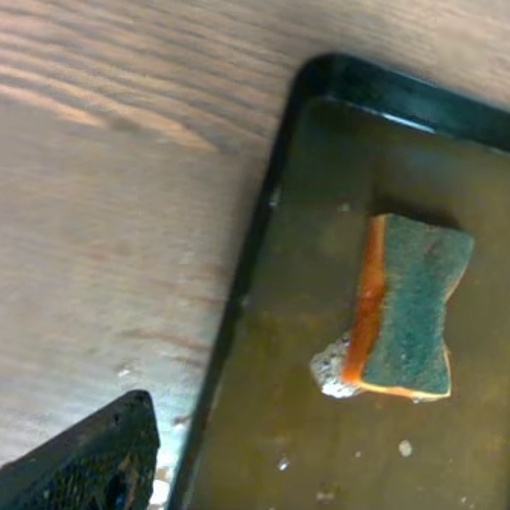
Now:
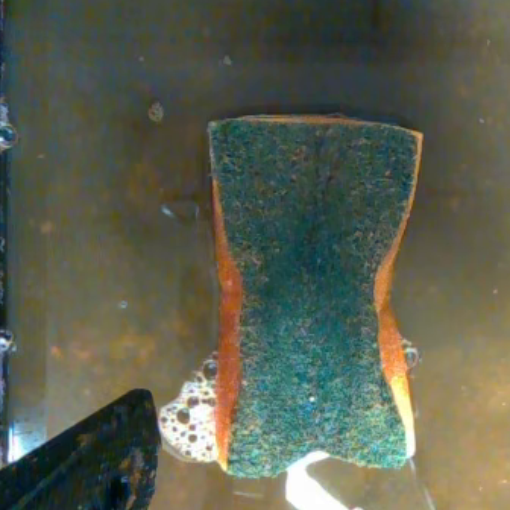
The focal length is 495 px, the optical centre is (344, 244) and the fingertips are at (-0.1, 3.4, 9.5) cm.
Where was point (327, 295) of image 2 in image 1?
[423, 301]
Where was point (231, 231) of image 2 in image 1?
[386, 261]
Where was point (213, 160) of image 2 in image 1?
[382, 228]
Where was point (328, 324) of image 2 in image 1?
[421, 316]
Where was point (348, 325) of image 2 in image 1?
[431, 318]
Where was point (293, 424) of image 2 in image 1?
[397, 361]
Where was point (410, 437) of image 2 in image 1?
[449, 383]
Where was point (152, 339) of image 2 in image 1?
[317, 318]
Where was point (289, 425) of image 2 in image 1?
[395, 361]
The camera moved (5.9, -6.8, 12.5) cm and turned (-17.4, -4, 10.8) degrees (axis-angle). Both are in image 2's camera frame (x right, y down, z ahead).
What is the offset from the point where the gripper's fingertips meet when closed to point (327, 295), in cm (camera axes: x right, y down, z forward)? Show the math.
Match in image 1: (423, 301)
Lens distortion: small
Corrected for the turn = (423, 301) rotated by (17.4, 4, -10.8) degrees = (456, 130)
Shift in y = 130 - 295 = -165 px
Pixels from centre = 130 - 244 = -114 px
Depth = (focal length * move down - pixels from centre * move ahead) / shift = (495 * (-6.8) - (-114) * 12.5) / (-165) = (-3366 - (-1425)) / (-165) = -1941 / (-165) = 11.8 cm
Right of the camera = (x - centre x) * depth / focal length = (327 - 344) * 11.8 / 495 = -0.4 cm
Down from the camera = (y - centre y) * depth / focal length = (295 - 244) * 11.8 / 495 = 1.2 cm
From the fingertips = (right, down, depth) - fingertips = (-0.4, 1.2, 11.8) - (-0.1, 3.4, 9.5) = (-0.3, -2.2, 2.3) cm
Between the fingers? no
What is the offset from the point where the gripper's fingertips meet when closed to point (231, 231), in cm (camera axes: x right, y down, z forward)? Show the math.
Match in image 1: (386, 261)
Lens distortion: small
Corrected for the turn = (386, 261) rotated by (17.4, 4, -10.8) degrees = (411, 96)
Shift in x = 411 - 231 = 180 px
Pixels from centre = 411 - 344 = 67 px
Depth = (focal length * move right - pixels from centre * move ahead) / shift = (495 * 5.9 - 67 * 12.5) / 180 = (2920.5 - 837.5) / 180 = 2083 / 180 = 11.6 cm
Right of the camera = (x - centre x) * depth / focal length = (231 - 344) * 11.6 / 495 = -2.6 cm
Down from the camera = (y - centre y) * depth / focal length = (231 - 244) * 11.6 / 495 = -0.3 cm
From the fingertips = (right, down, depth) - fingertips = (-2.6, -0.3, 11.6) - (-0.1, 3.4, 9.5) = (-2.5, -3.7, 2.1) cm
Between the fingers? no
